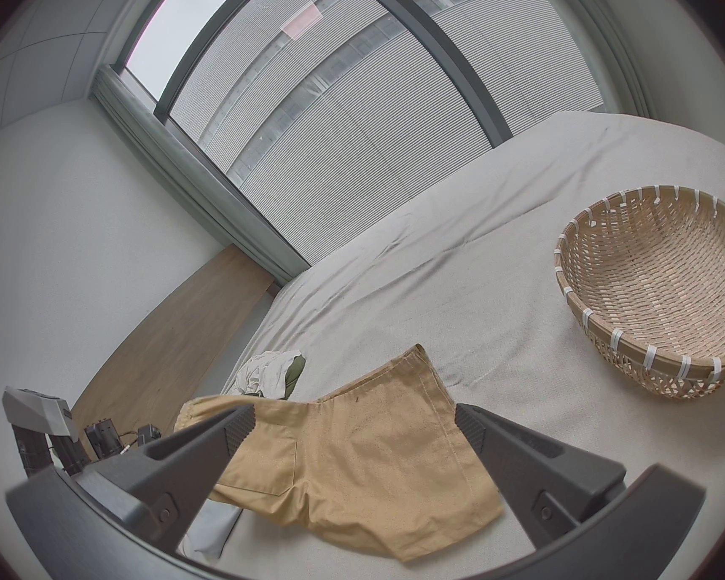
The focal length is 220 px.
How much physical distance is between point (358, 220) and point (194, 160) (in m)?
1.101

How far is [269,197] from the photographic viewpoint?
4.176 ft

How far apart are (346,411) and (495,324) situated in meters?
0.267

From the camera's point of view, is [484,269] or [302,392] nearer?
[484,269]

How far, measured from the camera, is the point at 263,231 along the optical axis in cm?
127.3

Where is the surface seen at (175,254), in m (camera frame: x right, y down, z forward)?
(-1.106, -0.221, 1.038)

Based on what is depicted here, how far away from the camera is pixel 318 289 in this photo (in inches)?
36.11

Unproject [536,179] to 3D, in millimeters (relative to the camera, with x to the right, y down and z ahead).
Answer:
(443, -282, 435)

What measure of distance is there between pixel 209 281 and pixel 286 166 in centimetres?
80.7

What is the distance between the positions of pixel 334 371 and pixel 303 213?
112.5 cm

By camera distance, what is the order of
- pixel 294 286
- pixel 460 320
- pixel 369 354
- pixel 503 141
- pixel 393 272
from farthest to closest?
1. pixel 294 286
2. pixel 503 141
3. pixel 393 272
4. pixel 369 354
5. pixel 460 320

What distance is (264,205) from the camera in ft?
4.285

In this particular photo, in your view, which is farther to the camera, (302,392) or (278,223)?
(278,223)

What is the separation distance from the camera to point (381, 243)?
824 mm

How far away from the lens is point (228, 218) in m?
1.191

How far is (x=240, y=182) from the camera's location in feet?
4.056

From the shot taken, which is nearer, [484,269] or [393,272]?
[484,269]

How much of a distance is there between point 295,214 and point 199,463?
1428mm

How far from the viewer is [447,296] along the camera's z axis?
38.5cm

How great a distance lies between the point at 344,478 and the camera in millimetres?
234

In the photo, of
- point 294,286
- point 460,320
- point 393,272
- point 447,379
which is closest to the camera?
point 447,379

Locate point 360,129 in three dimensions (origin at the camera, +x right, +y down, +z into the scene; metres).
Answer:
(-0.004, -0.837, 0.992)

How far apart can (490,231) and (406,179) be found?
82.2cm
